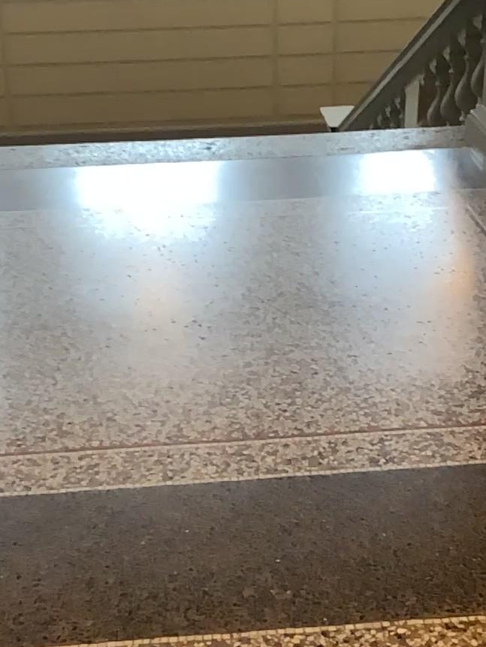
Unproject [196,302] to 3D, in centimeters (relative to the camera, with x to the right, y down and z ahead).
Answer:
(-14, -6, 368)

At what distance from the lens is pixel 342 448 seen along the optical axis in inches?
112

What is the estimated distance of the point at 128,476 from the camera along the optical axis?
9.04 feet

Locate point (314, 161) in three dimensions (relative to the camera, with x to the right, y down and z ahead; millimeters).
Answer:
(300, -674, 5038)

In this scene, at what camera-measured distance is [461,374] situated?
125 inches

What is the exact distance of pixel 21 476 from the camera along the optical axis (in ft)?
9.07

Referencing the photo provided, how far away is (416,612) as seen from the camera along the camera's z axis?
2280 millimetres

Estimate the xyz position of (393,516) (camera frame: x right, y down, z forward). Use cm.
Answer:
(33, 42, 258)

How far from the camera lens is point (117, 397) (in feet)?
10.2

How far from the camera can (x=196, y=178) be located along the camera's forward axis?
4841mm

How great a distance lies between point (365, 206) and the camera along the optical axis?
4.49 meters

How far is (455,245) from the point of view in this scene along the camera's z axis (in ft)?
13.4
